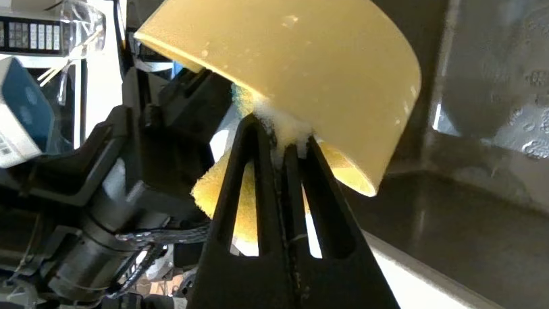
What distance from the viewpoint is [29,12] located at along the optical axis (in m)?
1.098

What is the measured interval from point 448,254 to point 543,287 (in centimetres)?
6.3

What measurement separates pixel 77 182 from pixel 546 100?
43.9cm

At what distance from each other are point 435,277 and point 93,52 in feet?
3.361

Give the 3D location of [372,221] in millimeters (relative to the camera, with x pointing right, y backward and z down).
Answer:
(89, -415, 62)

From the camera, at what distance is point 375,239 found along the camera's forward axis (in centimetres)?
38.0

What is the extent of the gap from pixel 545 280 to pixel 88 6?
1.092 meters

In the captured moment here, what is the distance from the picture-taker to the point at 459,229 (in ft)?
1.327

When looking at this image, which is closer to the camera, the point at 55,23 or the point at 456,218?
the point at 456,218

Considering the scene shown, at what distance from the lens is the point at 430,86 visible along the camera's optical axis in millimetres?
556

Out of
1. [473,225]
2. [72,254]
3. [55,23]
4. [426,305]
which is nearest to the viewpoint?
[72,254]

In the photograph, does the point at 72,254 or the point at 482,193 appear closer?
the point at 72,254

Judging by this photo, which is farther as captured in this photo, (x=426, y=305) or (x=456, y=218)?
(x=456, y=218)

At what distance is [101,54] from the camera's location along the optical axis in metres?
1.076

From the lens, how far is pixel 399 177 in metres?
0.539

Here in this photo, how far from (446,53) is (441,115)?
0.074m

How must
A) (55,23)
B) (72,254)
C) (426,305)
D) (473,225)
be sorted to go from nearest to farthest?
(72,254) → (426,305) → (473,225) → (55,23)

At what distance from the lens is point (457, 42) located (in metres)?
0.527

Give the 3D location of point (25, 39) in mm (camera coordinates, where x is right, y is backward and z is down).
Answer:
(-672, -1098, -311)

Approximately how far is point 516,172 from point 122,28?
78.9cm

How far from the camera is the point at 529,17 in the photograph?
46.3 centimetres

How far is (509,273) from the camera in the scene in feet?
1.089

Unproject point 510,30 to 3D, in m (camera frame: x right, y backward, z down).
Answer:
(0.247, -0.478, -0.132)
